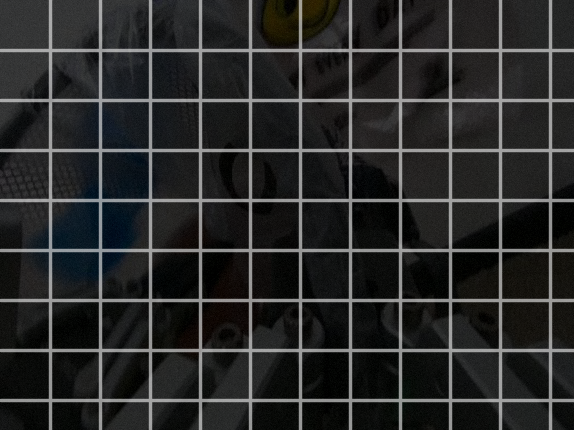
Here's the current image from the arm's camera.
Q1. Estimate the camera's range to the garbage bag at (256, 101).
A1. 4.2in

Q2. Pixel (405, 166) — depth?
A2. 17.0in

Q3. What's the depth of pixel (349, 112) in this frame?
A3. 15.7in

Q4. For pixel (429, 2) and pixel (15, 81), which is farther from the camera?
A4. pixel (15, 81)

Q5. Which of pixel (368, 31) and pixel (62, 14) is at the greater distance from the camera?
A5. pixel (62, 14)

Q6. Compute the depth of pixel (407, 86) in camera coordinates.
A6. 13.8in

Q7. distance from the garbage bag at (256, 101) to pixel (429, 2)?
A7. 10.3in

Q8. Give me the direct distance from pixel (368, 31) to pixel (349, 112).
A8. 3.0in

